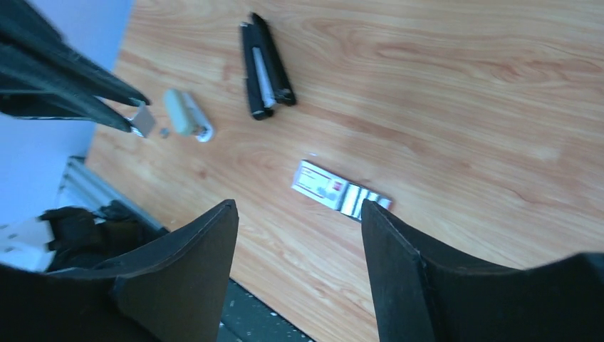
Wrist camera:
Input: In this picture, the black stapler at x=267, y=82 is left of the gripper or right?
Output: Left
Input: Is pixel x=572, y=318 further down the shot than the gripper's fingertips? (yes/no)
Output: Yes
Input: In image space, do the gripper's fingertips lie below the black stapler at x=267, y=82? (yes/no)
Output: Yes
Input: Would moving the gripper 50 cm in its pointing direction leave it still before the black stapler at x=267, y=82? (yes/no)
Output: No
